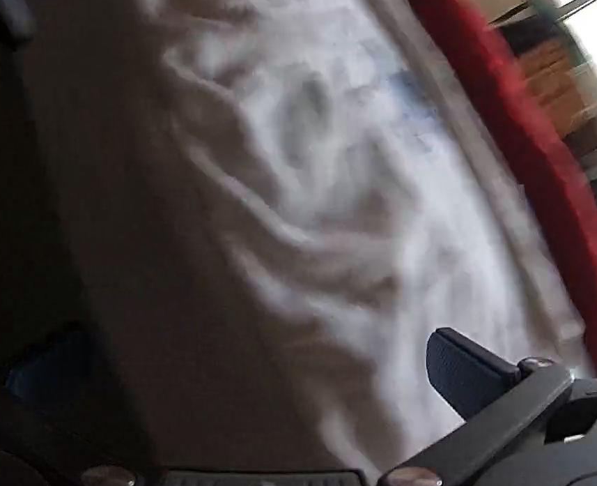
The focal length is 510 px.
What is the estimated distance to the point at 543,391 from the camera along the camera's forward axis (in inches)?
3.22

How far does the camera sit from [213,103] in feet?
0.50

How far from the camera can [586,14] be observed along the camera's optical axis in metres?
2.44

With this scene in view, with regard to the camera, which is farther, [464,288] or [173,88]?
[464,288]

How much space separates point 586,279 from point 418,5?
0.58m

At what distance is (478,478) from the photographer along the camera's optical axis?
0.212 feet

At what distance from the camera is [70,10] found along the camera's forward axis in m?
0.15

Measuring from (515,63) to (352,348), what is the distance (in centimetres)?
219.6

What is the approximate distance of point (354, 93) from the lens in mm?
250

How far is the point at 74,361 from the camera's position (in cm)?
11.3

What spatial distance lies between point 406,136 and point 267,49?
12.4 centimetres

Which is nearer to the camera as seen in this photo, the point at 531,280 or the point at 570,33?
the point at 531,280

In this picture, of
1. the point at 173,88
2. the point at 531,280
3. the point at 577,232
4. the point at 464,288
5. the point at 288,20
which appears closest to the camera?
the point at 173,88

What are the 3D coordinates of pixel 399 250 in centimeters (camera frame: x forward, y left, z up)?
(21.3, -4.2, -0.3)

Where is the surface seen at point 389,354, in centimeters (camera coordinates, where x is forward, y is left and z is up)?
(17.2, -3.1, -3.8)

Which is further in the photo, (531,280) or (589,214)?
(589,214)

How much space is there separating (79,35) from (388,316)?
0.14 m

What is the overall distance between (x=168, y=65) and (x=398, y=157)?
5.78 inches

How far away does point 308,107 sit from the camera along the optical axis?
20.1 cm

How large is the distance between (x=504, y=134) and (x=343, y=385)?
81.3cm

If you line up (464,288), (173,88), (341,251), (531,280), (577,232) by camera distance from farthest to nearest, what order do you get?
1. (577,232)
2. (531,280)
3. (464,288)
4. (341,251)
5. (173,88)

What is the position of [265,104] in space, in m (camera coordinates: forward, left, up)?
(0.176, 0.011, 0.048)

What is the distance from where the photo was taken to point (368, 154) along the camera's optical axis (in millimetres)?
229
